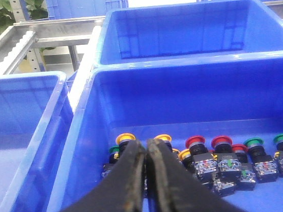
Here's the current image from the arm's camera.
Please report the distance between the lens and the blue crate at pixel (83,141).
37.9 centimetres

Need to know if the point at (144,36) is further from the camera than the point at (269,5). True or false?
false

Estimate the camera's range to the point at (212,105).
53.2 centimetres

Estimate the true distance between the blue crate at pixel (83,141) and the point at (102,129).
12.1 centimetres

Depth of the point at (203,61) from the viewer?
46.7 centimetres

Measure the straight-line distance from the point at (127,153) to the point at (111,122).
45.2 centimetres

